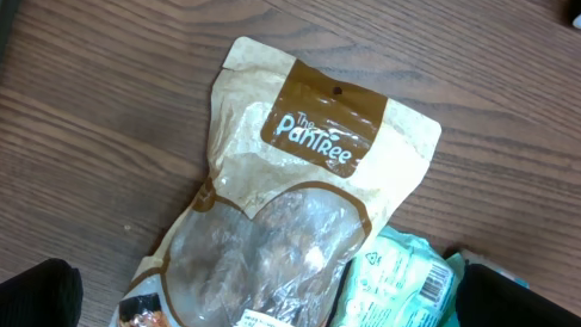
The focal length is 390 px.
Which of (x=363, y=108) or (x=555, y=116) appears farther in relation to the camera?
(x=555, y=116)

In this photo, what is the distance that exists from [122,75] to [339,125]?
15.2 centimetres

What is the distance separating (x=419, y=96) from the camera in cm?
29.1

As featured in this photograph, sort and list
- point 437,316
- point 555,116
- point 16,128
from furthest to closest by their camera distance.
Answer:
point 555,116
point 437,316
point 16,128

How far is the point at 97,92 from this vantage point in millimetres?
257

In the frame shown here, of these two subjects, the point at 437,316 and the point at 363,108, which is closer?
the point at 363,108

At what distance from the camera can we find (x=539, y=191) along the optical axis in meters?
0.314

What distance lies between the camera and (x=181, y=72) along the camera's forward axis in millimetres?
264

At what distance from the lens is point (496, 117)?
30.2cm

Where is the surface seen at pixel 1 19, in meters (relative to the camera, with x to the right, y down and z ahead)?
(-0.181, -0.090, 0.225)

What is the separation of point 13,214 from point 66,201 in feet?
0.122

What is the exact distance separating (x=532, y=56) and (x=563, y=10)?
0.043 m

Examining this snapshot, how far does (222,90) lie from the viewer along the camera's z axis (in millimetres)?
251

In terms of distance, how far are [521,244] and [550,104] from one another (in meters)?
0.110

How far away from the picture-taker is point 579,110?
12.24 inches

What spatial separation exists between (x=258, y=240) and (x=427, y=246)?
0.430 feet

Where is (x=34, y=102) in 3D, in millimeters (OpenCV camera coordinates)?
(-176, -42, 251)

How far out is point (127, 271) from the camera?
0.895 feet

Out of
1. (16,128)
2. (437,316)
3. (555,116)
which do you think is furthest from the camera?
(555,116)

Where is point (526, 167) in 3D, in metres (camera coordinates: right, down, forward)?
(0.181, 0.003, 0.310)

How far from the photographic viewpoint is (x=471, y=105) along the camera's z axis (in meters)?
0.298
